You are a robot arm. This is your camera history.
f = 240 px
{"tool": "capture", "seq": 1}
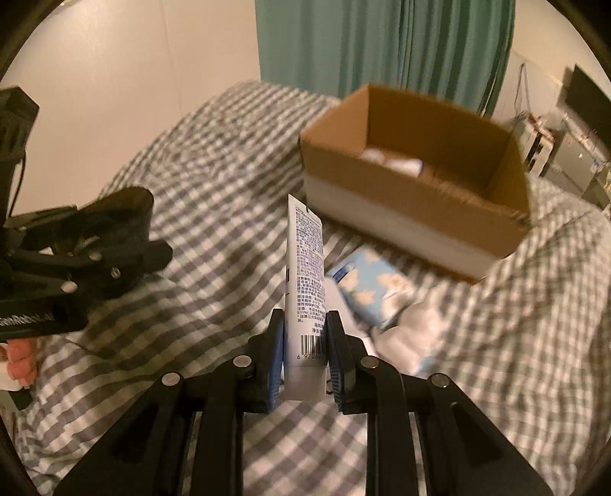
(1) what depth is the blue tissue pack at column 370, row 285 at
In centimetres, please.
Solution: 18.0
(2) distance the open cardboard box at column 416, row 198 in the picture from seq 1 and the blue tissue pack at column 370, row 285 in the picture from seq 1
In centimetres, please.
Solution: 8.0
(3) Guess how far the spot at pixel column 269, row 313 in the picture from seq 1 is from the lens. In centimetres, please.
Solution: 19.7
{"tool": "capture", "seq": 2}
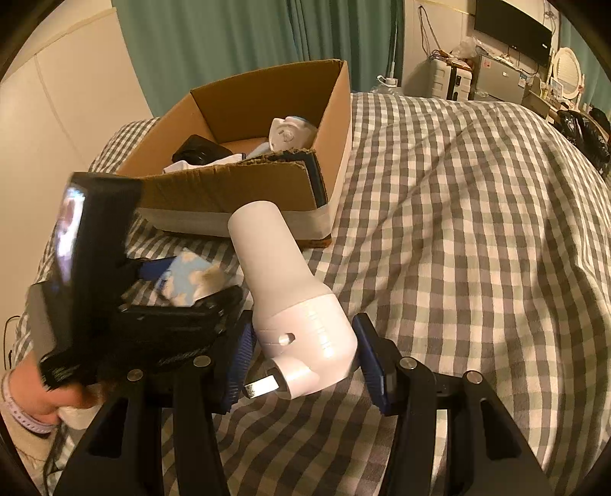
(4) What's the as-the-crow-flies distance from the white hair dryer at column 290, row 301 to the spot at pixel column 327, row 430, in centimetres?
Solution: 8.0
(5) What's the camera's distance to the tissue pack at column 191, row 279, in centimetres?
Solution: 19.1
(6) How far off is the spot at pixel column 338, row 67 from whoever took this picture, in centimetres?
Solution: 19.4
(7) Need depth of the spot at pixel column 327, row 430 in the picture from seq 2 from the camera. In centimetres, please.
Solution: 10.3
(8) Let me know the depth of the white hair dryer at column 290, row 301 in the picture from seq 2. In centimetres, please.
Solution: 9.4
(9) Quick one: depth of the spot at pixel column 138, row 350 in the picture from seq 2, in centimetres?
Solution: 9.6
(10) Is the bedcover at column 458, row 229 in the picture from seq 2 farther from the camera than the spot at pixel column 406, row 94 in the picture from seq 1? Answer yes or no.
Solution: no
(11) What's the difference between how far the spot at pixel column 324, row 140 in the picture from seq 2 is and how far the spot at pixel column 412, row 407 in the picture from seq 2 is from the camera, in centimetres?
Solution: 7.8
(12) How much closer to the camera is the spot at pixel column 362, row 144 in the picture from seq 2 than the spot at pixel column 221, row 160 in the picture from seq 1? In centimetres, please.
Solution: 4.4
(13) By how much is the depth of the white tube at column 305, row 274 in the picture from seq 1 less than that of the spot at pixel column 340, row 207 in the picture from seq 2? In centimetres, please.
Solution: 10.4
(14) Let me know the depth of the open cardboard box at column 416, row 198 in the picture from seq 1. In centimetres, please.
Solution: 17.2
